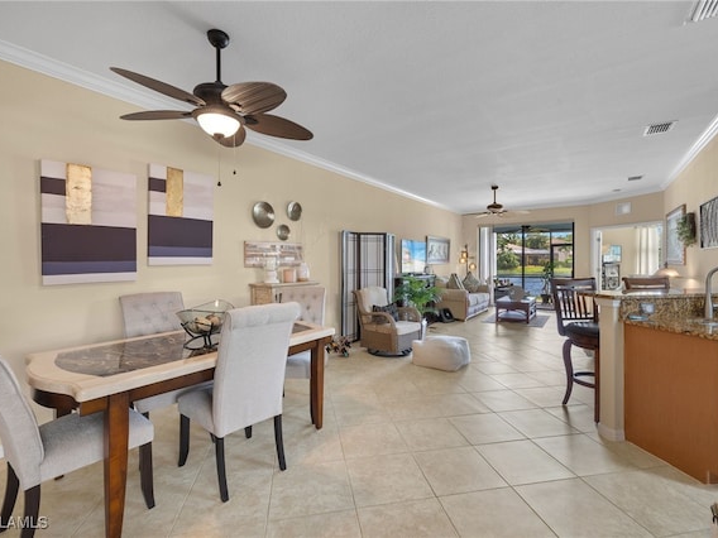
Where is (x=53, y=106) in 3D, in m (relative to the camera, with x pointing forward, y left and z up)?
(2.52, 2.27, 1.21)

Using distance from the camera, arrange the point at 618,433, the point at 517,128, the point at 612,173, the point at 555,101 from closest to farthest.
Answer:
the point at 618,433 → the point at 555,101 → the point at 517,128 → the point at 612,173

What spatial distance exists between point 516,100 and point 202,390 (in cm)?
345

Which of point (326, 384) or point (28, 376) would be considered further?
point (326, 384)

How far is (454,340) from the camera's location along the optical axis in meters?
4.08

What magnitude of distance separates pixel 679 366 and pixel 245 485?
2747mm

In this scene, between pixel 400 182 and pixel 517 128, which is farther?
pixel 400 182

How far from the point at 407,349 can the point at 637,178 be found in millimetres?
5258

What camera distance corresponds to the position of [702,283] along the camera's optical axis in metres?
4.15

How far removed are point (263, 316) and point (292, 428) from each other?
1.30 metres

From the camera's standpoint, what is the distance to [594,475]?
6.54ft

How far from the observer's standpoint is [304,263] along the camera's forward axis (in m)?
4.46

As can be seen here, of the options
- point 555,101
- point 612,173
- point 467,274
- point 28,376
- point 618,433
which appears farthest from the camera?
point 467,274

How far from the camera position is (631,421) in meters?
2.32

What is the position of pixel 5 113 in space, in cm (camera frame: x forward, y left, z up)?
(233, 242, 107)

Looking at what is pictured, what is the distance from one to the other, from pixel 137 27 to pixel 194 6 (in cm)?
48

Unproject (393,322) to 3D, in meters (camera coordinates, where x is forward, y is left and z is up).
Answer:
(4.53, -0.48, -0.73)

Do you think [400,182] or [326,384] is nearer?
[326,384]

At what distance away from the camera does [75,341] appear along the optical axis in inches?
103

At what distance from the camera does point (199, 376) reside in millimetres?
1881

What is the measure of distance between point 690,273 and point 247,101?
6.12 meters

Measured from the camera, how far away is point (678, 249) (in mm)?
5318

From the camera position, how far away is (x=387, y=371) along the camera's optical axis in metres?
3.94
